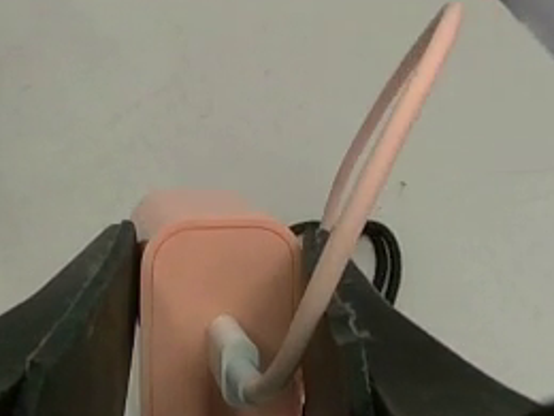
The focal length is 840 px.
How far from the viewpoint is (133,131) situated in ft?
1.793

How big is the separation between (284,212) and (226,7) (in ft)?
0.563

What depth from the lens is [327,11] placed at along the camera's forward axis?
2.014 ft

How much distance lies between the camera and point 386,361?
0.087 meters

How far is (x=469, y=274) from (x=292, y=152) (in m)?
0.137

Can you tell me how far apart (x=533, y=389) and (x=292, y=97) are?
0.791ft

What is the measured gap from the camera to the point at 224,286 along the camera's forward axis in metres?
0.137

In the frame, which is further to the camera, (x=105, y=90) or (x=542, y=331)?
(x=105, y=90)

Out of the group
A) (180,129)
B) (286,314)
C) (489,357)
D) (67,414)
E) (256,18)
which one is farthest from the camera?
(256,18)

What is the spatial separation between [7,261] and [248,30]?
0.235 m

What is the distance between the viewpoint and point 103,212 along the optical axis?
516mm

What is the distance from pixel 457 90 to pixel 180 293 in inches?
19.31

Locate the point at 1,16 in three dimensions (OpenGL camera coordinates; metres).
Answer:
(-0.195, 0.136, -0.577)

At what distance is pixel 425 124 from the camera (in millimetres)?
577

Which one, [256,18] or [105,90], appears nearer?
[105,90]

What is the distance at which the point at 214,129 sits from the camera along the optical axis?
0.554 meters

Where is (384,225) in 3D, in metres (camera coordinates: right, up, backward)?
(0.068, -0.010, -0.536)

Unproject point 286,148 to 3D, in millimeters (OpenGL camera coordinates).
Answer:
(6, 40, -554)

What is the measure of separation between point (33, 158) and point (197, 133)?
107mm

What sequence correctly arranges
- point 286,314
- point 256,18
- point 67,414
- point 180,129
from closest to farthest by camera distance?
point 67,414 < point 286,314 < point 180,129 < point 256,18

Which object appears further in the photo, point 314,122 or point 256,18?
point 256,18

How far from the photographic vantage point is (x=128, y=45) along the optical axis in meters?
0.578

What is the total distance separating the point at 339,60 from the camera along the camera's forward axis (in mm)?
594
